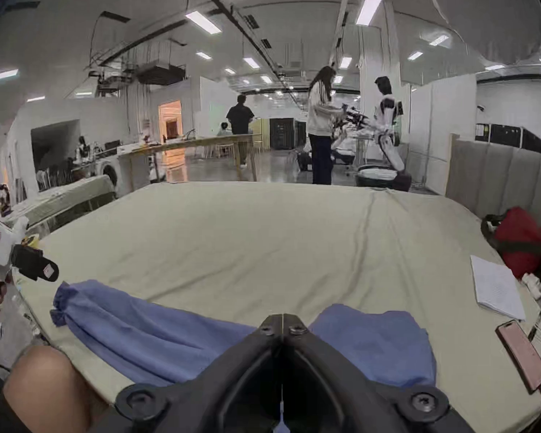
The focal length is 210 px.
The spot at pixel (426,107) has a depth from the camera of 237 cm.
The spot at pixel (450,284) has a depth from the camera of 31 cm.
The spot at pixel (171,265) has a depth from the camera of 44 cm.
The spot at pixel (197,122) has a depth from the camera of 206 cm.
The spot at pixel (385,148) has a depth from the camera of 219 cm.
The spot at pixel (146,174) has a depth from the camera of 275 cm.
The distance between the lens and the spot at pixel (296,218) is 67 cm.
